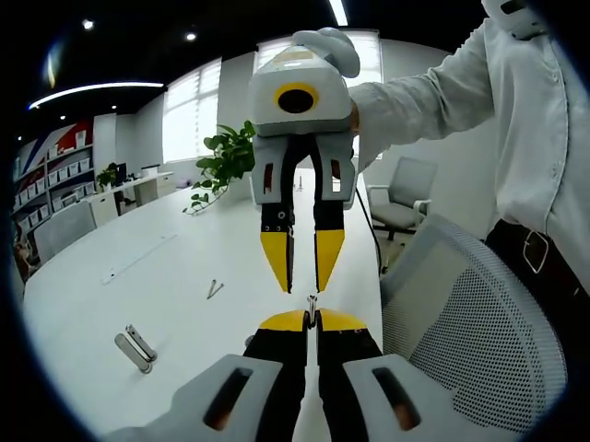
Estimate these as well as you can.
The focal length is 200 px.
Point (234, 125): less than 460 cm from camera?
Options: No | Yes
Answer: Yes
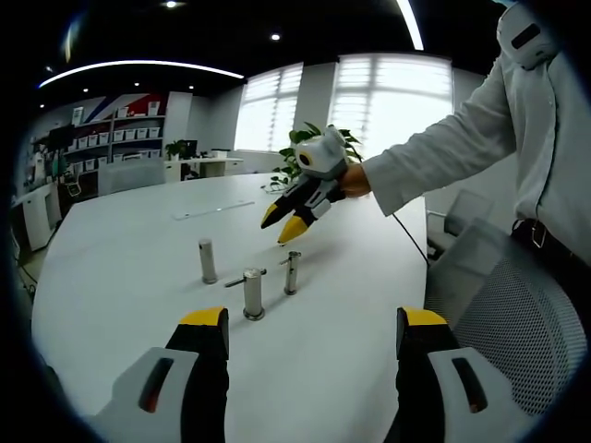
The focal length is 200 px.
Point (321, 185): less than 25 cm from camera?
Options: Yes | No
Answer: No
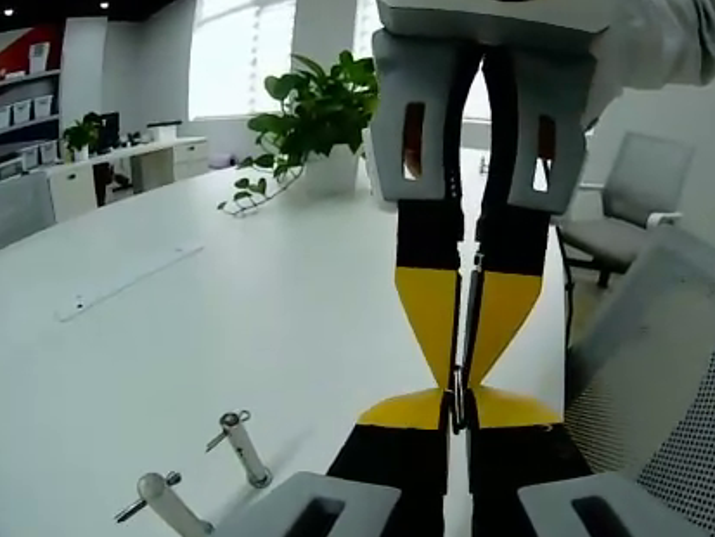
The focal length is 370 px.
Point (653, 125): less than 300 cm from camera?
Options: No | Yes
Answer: Yes
